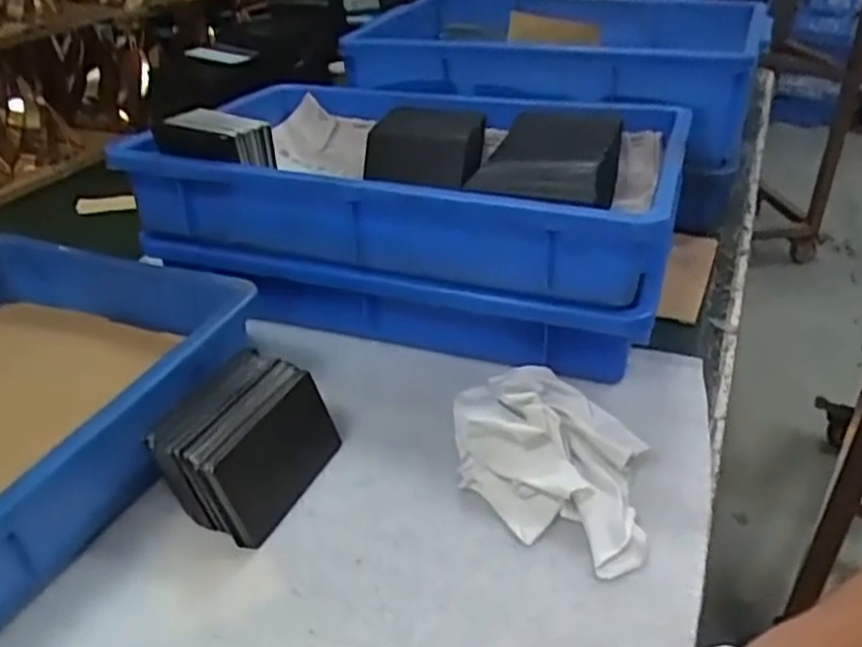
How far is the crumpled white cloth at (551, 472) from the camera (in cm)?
41.1
